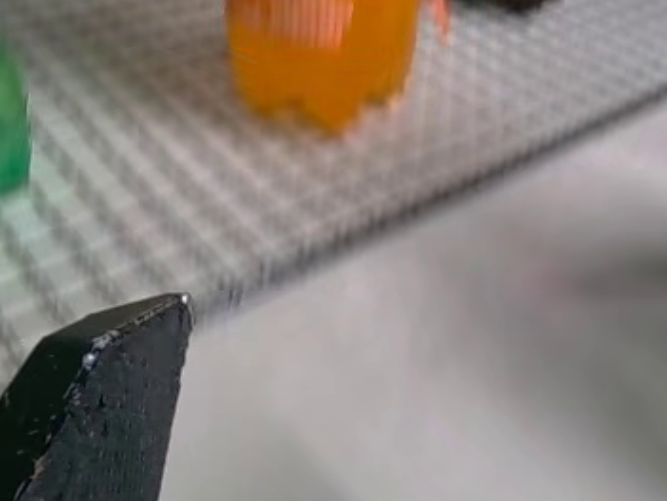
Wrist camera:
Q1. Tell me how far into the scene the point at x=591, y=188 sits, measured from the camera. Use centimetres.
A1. 23.7 cm

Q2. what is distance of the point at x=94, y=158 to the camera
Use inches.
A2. 9.3 in

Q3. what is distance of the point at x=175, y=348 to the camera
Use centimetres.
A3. 9.8 cm

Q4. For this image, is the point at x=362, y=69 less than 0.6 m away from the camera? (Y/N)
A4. Y

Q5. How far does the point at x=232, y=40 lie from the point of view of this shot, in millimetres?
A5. 243 mm

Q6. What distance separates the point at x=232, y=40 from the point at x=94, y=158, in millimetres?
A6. 57 mm

